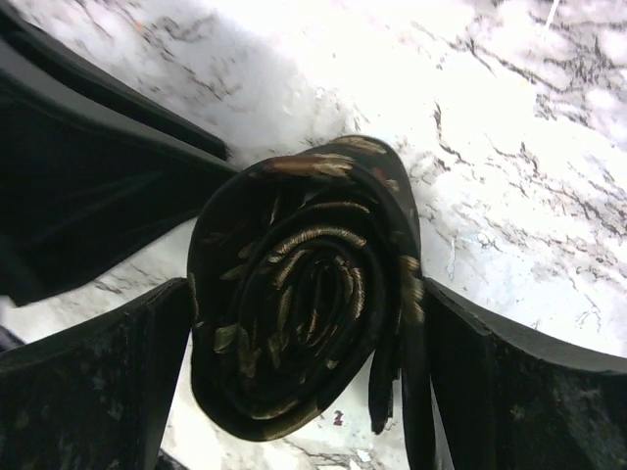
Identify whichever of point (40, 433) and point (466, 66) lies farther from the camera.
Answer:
Point (466, 66).
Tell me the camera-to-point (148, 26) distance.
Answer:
Approx. 7.0 in.
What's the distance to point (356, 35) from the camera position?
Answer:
Approx. 6.5 in.
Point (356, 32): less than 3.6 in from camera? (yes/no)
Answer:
No.
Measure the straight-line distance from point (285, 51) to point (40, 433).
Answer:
Approx. 6.3 in.
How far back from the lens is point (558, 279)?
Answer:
Approx. 6.8 in.
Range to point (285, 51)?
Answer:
Approx. 6.7 in.
